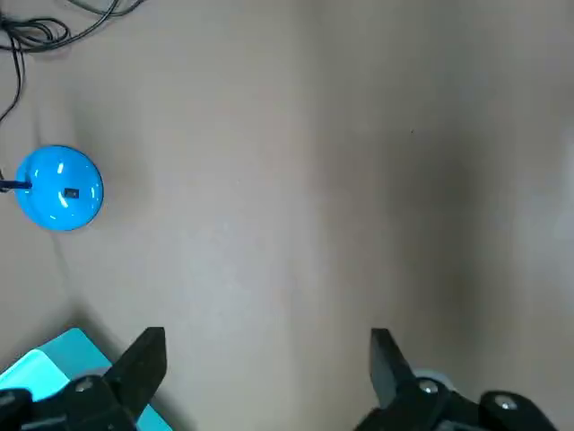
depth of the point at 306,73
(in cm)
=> about 56.2 cm
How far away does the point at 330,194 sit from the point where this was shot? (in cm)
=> about 58.8 cm
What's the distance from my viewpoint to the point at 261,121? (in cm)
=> about 57.2 cm
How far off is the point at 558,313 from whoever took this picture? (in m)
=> about 0.618 m
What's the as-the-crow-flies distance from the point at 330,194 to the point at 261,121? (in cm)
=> about 16.6 cm
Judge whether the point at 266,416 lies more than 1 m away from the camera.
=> no
